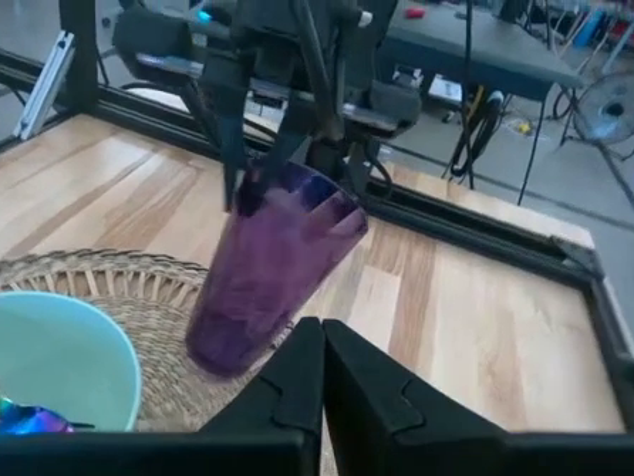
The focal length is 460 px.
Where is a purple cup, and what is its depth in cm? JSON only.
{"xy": [297, 225], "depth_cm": 26.3}
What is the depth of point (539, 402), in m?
0.420
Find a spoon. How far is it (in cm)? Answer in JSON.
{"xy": [26, 419], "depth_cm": 26.4}
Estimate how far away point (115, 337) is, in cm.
28.6
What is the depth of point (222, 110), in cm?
27.3
